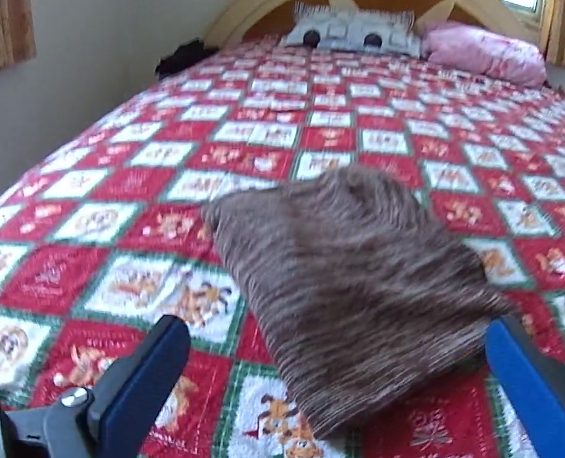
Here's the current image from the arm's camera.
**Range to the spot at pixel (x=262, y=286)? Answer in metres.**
Depth: 0.255 m.

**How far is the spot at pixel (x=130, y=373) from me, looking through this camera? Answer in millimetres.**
Somewhere near 84 mm.

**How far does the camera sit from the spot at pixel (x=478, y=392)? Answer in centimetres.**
22.1 cm from the camera.

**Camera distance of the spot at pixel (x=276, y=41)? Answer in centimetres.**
Depth: 161.1 cm.

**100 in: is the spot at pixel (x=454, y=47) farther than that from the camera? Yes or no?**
No

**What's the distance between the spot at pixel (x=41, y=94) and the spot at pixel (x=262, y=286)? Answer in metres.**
The distance is about 1.531 m.

